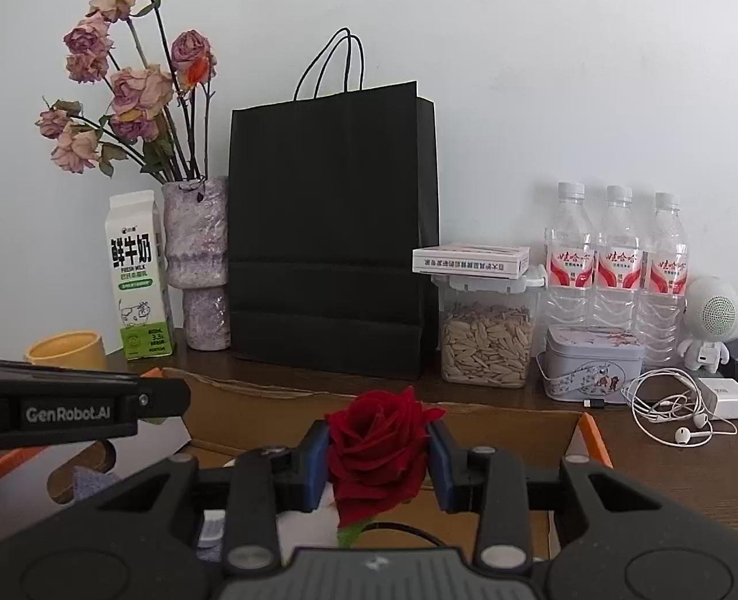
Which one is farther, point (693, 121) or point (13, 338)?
point (13, 338)

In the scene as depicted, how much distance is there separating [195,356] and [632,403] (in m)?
0.540

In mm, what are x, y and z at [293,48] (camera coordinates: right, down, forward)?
(-114, -375, 557)

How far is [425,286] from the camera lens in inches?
18.32

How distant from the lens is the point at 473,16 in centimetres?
47.0

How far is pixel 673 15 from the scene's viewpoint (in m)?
0.373

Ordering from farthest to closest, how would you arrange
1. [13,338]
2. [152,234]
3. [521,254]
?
[13,338] > [152,234] > [521,254]

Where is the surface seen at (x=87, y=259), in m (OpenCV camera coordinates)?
(-0.615, -0.099, 0.793)

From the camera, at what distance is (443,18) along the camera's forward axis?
1.586ft

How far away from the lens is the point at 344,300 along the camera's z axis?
0.490 metres

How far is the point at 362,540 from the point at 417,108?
39.5 cm

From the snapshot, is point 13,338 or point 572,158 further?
point 13,338

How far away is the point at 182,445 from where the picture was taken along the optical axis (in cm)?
32.6

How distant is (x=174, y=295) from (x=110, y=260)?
5.21 inches

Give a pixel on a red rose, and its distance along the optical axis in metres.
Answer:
[378,444], 0.125 metres

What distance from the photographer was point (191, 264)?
1.780ft

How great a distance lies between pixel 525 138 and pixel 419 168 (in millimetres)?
170

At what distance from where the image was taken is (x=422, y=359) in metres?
0.480
